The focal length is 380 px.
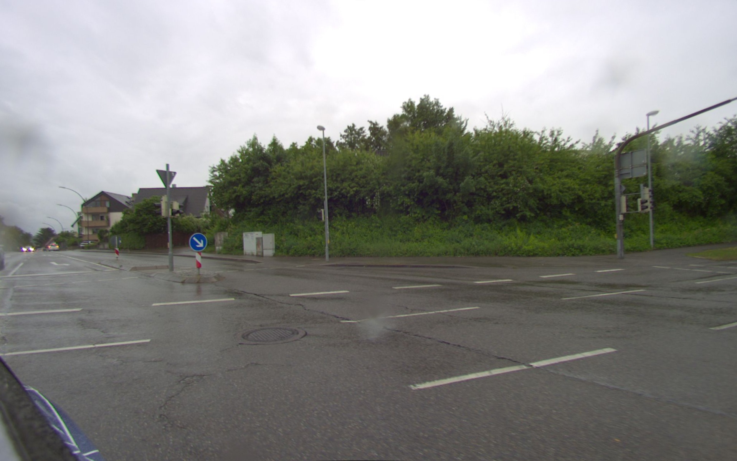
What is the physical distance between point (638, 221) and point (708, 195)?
635 cm

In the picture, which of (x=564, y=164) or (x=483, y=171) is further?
(x=564, y=164)

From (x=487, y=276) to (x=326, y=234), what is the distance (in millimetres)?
13445

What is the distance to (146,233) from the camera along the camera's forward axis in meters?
40.1

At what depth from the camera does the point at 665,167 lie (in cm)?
2788

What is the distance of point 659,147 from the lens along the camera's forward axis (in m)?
29.2

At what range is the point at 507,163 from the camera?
25758mm

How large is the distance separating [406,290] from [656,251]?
20221mm

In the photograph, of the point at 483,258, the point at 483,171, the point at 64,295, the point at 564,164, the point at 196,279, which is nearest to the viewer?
the point at 64,295

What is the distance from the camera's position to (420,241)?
2389cm

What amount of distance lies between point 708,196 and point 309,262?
2976 cm

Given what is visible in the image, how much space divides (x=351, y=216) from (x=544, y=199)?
13.2 meters

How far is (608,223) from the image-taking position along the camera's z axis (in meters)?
25.6

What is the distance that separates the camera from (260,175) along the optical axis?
3182 cm

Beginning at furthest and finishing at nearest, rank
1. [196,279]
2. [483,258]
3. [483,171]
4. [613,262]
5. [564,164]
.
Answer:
[564,164]
[483,171]
[483,258]
[613,262]
[196,279]

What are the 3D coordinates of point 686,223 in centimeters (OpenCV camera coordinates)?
(2324, -44, 2753)

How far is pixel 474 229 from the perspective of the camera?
78.2ft

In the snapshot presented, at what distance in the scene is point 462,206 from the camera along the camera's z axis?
81.6 feet

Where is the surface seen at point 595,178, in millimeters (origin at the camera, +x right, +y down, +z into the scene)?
(15829, -3373, 26108)

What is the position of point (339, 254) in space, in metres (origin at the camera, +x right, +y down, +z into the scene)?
(-1.47, 1.54, 23.63)

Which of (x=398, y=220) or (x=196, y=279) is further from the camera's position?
(x=398, y=220)

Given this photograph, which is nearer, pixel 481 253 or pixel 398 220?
pixel 481 253

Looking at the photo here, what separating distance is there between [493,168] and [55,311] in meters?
23.6
